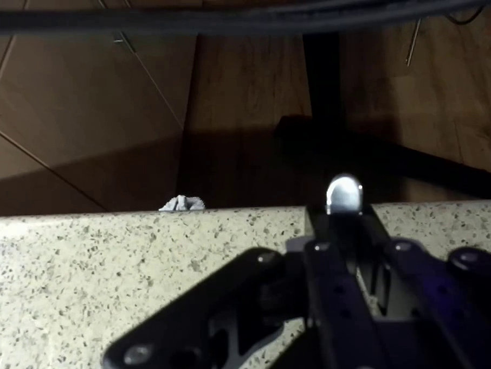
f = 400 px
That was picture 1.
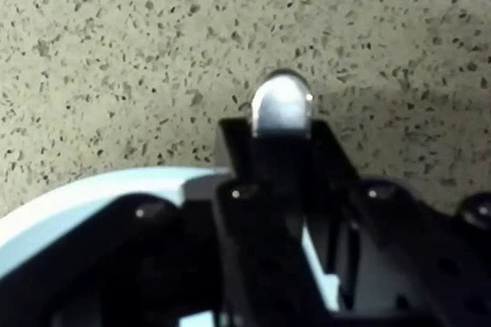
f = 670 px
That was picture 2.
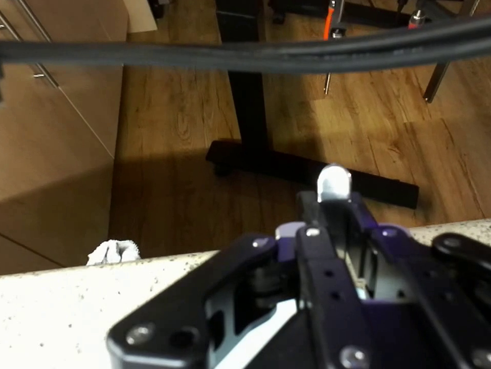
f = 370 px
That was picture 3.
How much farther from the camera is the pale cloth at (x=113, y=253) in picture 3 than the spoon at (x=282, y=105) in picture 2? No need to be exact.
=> 19 centimeters
